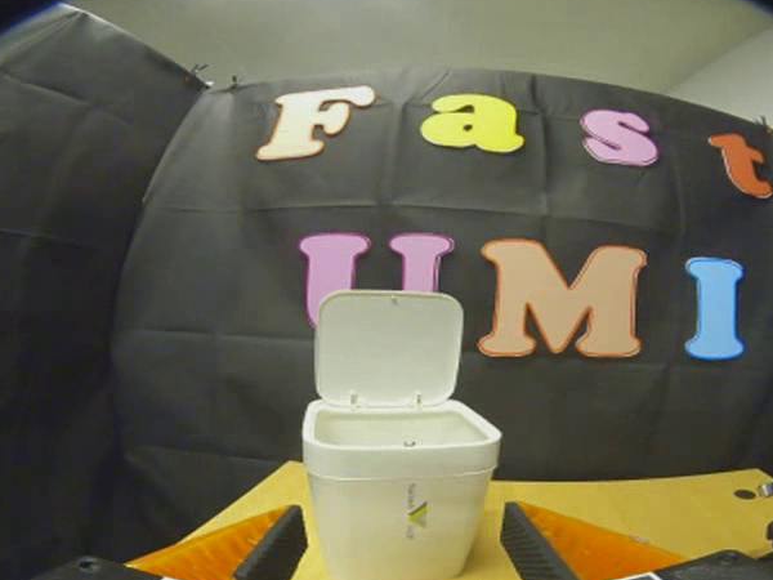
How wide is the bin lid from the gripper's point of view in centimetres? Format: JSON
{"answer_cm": 19.1}
